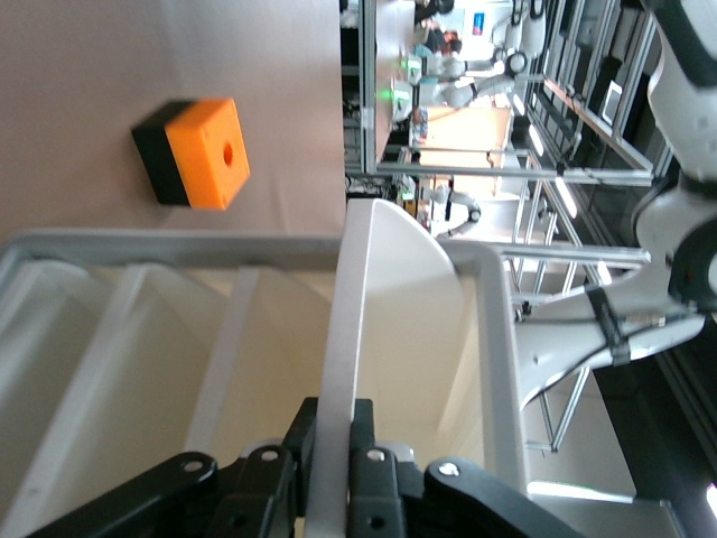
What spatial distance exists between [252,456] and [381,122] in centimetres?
206.3

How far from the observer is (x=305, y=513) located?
12.3 cm

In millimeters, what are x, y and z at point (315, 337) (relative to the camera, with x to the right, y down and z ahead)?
(-30, 41, 278)

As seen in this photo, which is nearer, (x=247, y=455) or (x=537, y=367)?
(x=247, y=455)

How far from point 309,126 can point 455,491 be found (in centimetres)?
85.8

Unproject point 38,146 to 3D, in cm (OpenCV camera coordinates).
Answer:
(-20.6, -8.1, 27.5)

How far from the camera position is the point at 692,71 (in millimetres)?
375

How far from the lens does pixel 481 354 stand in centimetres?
20.5

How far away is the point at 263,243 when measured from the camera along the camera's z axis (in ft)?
0.79

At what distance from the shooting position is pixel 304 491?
126 millimetres

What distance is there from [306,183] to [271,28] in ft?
0.99

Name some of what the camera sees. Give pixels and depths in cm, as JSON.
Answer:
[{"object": "drawer panel", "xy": [353, 325], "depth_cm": 16.1}]

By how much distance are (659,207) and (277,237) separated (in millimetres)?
435

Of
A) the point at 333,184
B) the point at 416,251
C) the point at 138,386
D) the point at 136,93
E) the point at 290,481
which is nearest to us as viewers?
the point at 290,481

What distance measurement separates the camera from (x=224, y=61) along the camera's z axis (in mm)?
506

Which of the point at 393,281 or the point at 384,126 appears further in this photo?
the point at 384,126

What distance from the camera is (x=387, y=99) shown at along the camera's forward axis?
2.19m

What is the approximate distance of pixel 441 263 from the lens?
22.9 centimetres
